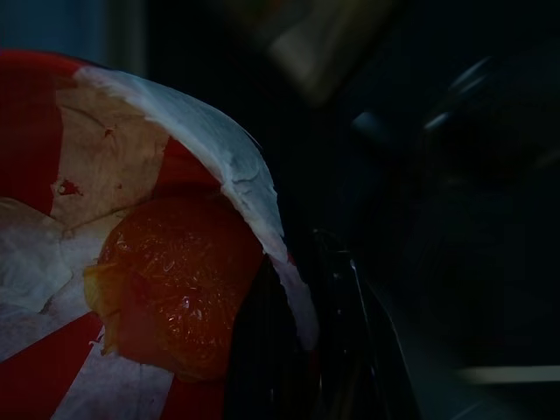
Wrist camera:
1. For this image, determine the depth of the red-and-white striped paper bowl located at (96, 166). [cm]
11.3 cm
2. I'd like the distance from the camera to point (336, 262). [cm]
7.1 cm
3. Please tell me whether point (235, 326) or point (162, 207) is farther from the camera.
point (162, 207)
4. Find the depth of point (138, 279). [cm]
10.8 cm
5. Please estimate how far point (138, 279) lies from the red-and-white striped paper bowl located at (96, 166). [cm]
3.9 cm
